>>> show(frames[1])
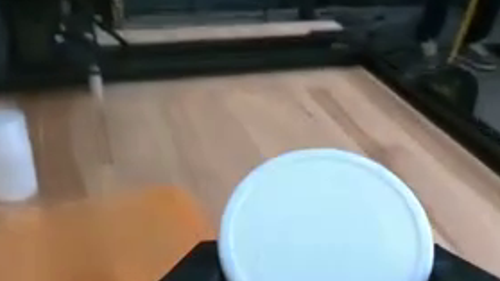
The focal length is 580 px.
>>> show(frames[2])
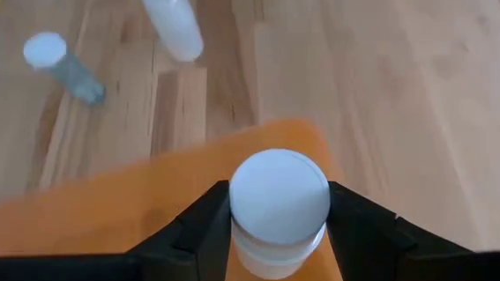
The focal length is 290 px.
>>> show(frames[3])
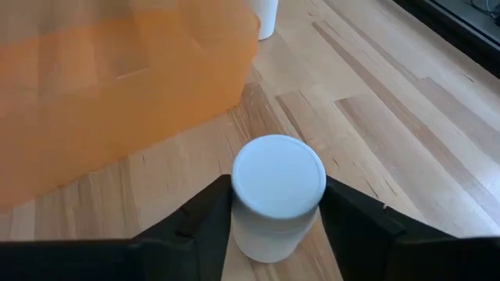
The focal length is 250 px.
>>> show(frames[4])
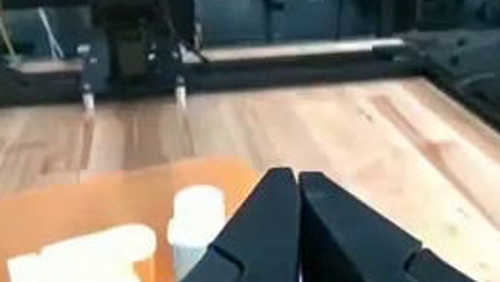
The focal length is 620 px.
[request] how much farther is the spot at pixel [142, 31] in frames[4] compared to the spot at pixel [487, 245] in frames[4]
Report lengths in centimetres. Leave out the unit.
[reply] 26.2
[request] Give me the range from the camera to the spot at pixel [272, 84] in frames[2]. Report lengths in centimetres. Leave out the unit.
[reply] 24.1
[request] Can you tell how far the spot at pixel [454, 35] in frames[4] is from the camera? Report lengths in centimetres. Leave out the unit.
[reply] 357.1
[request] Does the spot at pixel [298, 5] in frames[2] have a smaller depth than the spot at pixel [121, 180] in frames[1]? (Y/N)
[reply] Y
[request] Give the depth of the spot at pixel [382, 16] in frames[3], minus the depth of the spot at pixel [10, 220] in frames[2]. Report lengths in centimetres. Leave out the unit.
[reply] 15.3
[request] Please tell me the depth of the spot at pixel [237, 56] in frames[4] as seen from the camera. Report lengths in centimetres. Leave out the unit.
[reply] 87.0
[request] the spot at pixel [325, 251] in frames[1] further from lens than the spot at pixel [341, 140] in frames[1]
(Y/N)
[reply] N
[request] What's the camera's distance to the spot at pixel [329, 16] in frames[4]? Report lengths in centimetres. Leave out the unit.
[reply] 357.3
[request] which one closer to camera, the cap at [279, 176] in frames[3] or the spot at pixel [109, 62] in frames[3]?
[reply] cap at [279, 176] in frames[3]
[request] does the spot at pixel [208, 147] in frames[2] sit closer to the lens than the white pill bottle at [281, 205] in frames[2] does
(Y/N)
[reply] N
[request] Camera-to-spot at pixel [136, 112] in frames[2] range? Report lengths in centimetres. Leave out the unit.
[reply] 24.4
